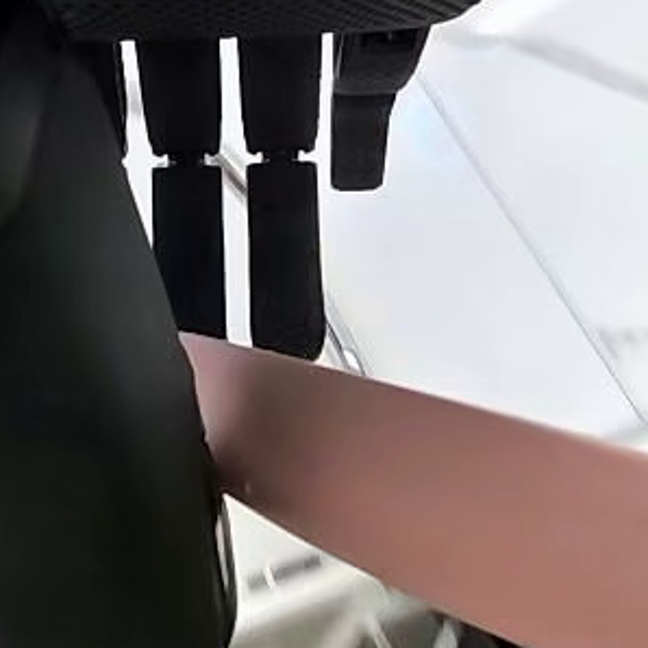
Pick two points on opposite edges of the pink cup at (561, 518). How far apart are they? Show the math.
Physical size ≈ 2.3 cm
Endpoints: (526, 647), (583, 439)
Apparent size = sqrt((583 - 526)^2 + (647 - 439)^2) = 216 px
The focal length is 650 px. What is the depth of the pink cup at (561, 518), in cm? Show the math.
Distance from the camera = focal length * physical size / apparent size = 650 * 2.3 / 216 = 6.9 cm
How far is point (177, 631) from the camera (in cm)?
7.8
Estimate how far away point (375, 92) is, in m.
0.13
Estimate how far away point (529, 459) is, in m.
0.07
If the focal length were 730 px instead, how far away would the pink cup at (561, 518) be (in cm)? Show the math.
Distance from the camera = focal length * physical size / apparent size = 730 * 2.3 / 216 = 7.8 cm
